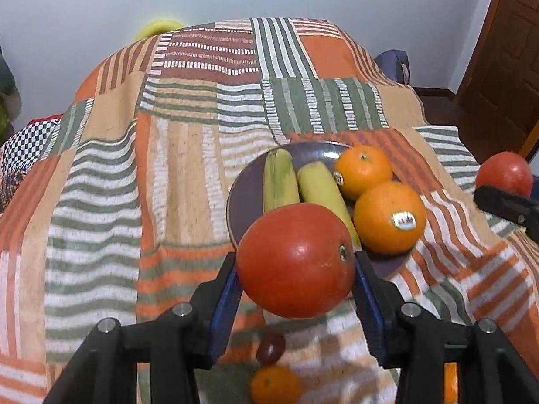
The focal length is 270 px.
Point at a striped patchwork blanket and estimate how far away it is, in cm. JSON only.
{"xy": [193, 152], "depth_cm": 31.8}
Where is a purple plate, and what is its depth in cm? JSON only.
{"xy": [240, 197], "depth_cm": 26.6}
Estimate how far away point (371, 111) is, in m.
0.460
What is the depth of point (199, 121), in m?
0.351
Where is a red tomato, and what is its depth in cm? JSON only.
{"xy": [294, 258], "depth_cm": 8.7}
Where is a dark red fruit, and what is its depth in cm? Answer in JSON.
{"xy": [271, 346], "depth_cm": 16.7}
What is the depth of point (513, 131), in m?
1.423
